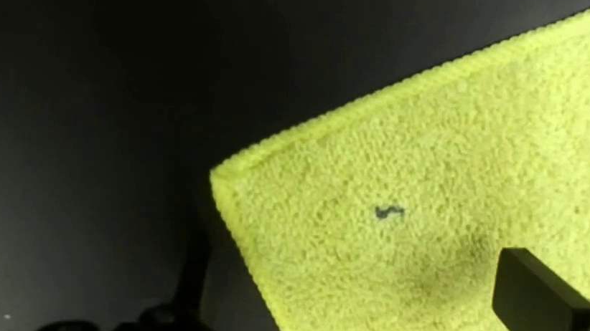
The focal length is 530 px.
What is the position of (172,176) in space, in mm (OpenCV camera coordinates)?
(-36, 3, 152)

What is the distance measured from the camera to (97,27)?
0.141 m

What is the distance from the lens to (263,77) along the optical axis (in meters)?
0.152

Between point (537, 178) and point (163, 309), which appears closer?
point (163, 309)

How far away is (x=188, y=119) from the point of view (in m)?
0.150

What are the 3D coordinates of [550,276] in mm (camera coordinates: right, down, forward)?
(66, 29, 141)

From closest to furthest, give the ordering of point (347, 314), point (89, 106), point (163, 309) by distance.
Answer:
point (163, 309), point (89, 106), point (347, 314)

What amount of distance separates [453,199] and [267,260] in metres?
0.061

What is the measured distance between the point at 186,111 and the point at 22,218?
0.188 feet

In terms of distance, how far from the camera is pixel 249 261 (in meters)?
0.159

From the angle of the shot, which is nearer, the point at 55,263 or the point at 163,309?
the point at 163,309

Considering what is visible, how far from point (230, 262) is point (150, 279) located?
0.025m

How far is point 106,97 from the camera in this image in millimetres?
145

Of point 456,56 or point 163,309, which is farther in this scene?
point 456,56

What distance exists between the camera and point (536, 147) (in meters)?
0.169

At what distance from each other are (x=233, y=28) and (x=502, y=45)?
78mm

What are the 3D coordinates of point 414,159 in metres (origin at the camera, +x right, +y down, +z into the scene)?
(0.036, -0.002, 0.162)

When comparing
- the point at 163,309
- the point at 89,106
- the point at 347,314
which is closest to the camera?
the point at 163,309

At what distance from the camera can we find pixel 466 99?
0.161m

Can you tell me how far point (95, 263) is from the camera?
0.154 metres

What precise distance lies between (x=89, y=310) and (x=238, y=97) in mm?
80

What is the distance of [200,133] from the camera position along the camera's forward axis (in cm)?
15.2

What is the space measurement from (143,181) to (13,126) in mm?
38
